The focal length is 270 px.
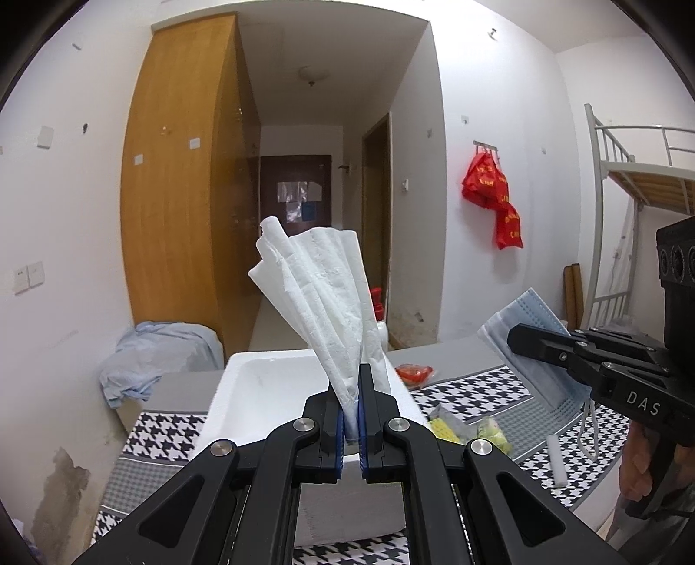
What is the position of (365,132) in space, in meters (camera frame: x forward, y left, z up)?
(2.502, -0.173, 1.854)

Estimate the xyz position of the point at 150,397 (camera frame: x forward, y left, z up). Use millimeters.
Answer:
(412, 408, -195)

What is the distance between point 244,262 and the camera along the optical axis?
7.482ft

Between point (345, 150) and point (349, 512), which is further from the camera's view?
point (345, 150)

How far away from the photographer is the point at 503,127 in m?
1.281

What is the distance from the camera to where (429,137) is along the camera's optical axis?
1.391 meters

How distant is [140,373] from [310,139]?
370.3cm

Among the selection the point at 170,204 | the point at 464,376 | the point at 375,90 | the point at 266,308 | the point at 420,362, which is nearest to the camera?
the point at 464,376

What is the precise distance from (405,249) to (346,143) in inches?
93.01

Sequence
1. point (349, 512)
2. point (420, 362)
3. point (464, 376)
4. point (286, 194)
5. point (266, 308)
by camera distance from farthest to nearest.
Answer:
point (286, 194)
point (266, 308)
point (420, 362)
point (464, 376)
point (349, 512)

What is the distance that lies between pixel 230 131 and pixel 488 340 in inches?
77.51

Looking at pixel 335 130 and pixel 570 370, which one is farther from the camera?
pixel 335 130

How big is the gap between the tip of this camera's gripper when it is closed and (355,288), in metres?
0.042

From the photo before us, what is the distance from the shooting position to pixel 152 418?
1.175ft

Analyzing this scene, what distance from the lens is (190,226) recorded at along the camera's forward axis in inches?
46.13

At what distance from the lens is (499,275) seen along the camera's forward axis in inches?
61.65

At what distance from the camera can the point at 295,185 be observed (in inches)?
139.37

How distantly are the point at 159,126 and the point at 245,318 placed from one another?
1.665 meters

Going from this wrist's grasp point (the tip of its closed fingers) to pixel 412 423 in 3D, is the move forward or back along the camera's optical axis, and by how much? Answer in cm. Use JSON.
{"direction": "back", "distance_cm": 5.2}

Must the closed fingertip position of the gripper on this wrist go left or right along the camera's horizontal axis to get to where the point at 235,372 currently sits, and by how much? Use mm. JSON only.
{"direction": "left", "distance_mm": 120}

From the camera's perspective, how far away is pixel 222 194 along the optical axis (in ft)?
4.662

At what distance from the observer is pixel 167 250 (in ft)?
3.840

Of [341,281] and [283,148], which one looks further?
[283,148]

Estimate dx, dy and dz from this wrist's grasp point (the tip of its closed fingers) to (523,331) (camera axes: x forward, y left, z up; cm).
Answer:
(0.7, -10.6, 1.7)

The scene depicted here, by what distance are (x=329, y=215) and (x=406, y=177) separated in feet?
7.088

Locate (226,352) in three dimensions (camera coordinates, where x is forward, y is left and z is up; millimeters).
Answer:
(1429, 719, -291)

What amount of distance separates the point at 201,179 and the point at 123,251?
626 mm
